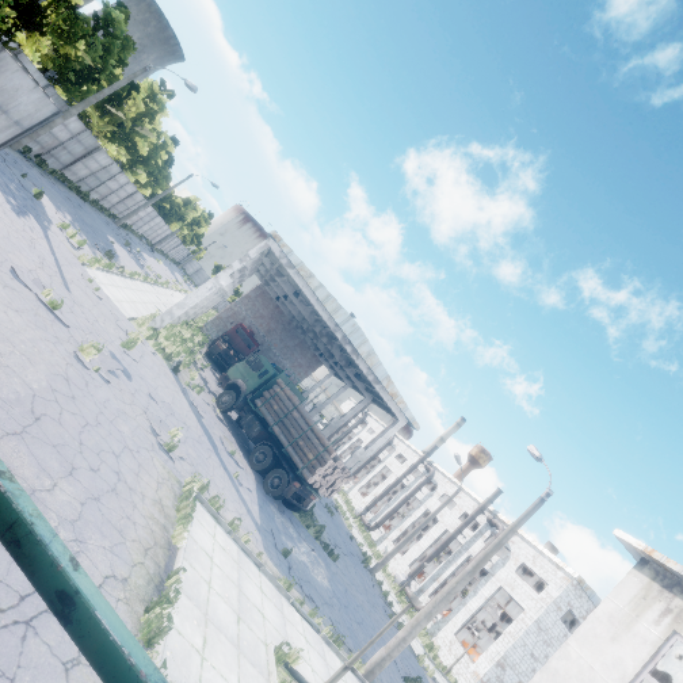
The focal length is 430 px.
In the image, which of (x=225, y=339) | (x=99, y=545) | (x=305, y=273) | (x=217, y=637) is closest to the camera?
(x=99, y=545)

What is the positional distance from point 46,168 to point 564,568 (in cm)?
4483

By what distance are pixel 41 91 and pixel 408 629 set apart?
18.5 meters

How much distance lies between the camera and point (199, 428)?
1803 centimetres

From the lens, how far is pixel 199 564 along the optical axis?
398 inches

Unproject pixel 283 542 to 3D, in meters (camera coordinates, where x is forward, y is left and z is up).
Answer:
(17.43, 2.23, -7.81)

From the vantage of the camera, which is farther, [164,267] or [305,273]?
[164,267]

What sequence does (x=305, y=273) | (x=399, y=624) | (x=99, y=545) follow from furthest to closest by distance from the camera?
(x=399, y=624) > (x=305, y=273) > (x=99, y=545)

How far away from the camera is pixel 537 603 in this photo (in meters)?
31.7

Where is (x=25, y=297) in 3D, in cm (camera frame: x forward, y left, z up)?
(1164, 836, 120)

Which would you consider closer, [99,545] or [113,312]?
[99,545]

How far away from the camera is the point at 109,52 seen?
27390 millimetres

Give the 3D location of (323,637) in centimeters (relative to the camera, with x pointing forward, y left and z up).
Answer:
(1381, 55, -904)

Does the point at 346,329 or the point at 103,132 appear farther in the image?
the point at 103,132

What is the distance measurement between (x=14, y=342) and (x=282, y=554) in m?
11.2

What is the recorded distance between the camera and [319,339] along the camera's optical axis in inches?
1494

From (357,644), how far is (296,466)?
24.7 ft

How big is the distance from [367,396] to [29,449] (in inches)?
1047

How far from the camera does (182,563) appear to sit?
360 inches

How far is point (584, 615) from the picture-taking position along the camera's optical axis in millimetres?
31884

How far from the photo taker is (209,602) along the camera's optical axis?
9.35 m

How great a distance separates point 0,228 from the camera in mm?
13577

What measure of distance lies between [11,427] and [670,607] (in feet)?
43.4
